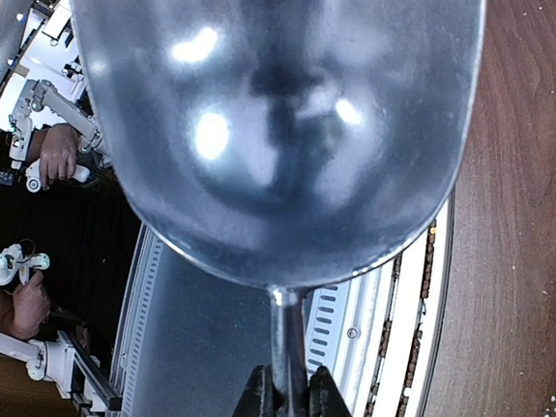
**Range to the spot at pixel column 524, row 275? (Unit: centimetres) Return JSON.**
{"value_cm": 20.2}

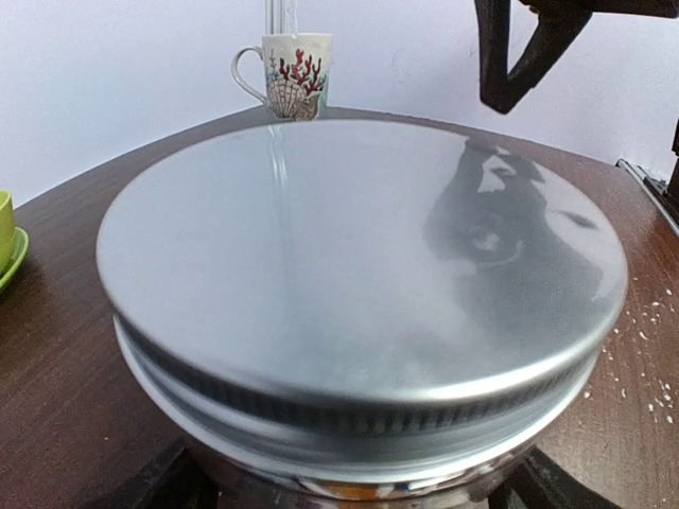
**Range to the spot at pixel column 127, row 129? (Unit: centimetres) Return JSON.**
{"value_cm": 44.1}

